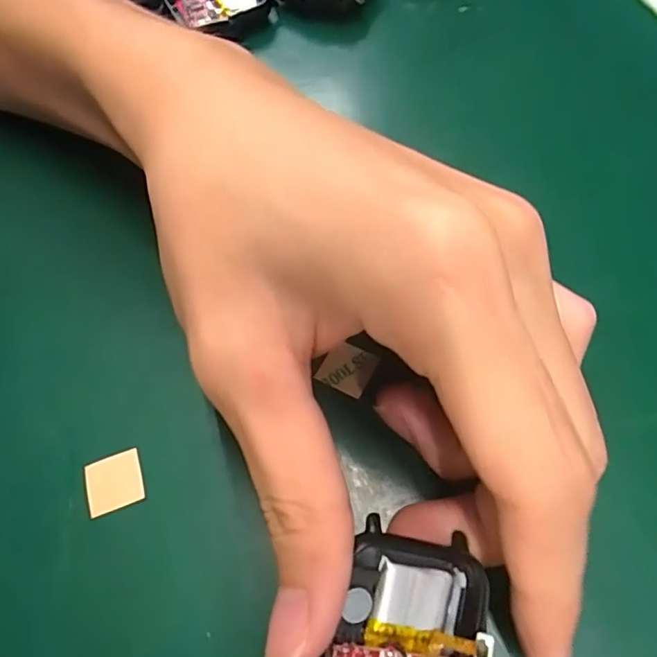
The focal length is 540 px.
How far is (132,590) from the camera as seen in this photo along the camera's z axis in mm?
140

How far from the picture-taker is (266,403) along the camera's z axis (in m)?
0.114

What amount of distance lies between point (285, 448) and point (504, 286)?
5.5 cm

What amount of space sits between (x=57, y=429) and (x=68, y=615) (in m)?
0.053

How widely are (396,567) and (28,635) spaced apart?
9.6cm

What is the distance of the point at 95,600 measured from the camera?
14.0 cm

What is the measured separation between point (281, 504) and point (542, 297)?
2.77 inches

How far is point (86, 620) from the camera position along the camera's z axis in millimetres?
138

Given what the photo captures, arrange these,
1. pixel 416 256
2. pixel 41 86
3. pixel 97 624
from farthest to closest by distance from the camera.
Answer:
pixel 41 86 > pixel 97 624 > pixel 416 256

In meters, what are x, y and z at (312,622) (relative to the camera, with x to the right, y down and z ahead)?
(-0.003, 0.057, 0.105)

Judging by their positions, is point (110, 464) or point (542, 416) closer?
point (542, 416)

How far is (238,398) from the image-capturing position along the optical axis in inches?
4.54

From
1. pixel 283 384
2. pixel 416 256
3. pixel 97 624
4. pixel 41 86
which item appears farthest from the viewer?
pixel 41 86

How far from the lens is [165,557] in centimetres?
14.3

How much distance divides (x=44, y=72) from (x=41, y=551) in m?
0.140

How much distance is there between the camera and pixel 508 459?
9.4cm

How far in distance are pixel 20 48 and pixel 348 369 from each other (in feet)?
0.462

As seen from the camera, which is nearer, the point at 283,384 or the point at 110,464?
the point at 283,384

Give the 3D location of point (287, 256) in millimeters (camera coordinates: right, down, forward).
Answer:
(-8, -15, 109)

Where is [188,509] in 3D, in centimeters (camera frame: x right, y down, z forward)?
(-3.8, 4.9, 14.7)

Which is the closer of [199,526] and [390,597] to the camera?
[390,597]

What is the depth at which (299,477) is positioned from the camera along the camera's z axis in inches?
4.37

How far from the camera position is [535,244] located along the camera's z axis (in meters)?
0.111
